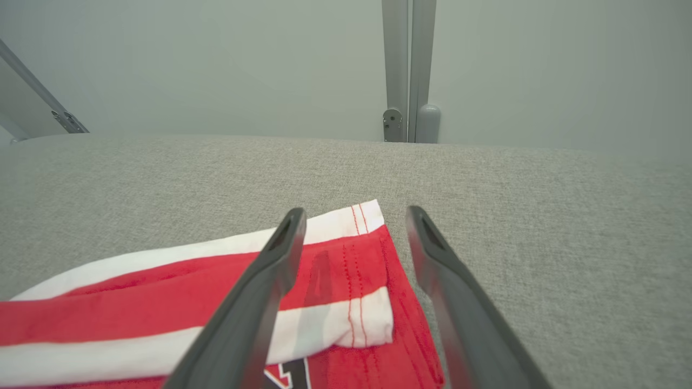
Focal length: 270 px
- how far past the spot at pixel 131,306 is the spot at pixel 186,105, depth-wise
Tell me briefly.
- Depth difference is 0.470 m.
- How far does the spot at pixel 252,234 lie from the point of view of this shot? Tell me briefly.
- 0.171 m, roughly.
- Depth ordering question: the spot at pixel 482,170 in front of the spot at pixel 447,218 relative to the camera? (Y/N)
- N
